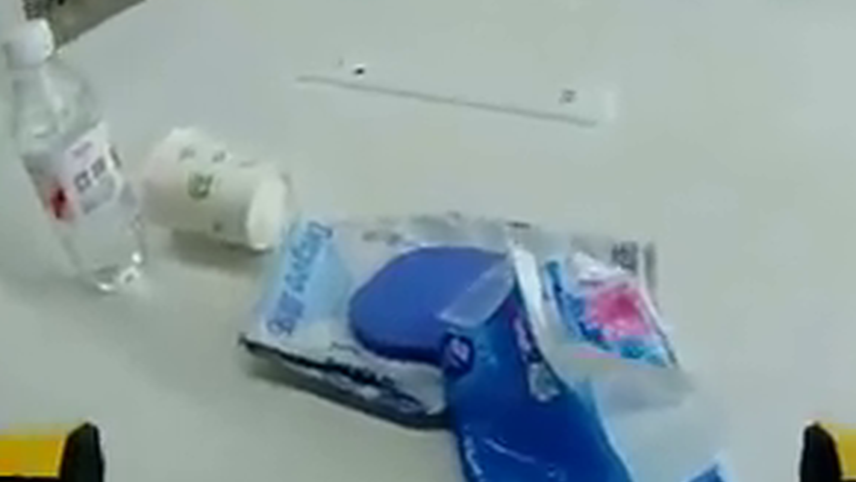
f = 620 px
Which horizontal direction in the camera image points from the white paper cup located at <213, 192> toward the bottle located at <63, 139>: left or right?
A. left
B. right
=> A
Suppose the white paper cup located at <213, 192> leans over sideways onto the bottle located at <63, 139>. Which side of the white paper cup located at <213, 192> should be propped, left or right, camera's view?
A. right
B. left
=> B
